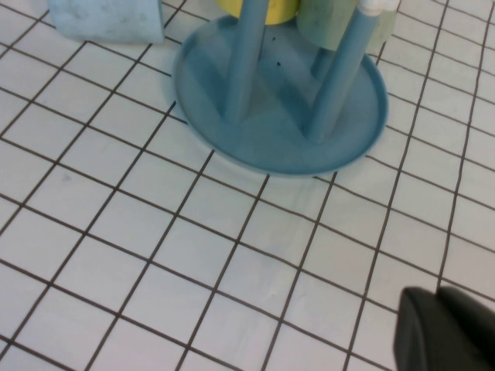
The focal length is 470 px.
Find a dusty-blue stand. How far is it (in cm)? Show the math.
Position in the image: (286, 106)
Edges: (174, 77), (387, 98)
Size in pixels = √((387 − 174)² + (98 − 77)²) = 214 px
Real size ≈ 18.8 cm
Distance = focal length × real size ÷ size in pixels = 470 × 18.8 ÷ 214 = 41.3 cm
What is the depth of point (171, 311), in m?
0.305
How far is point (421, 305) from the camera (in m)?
0.103
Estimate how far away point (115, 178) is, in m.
0.348
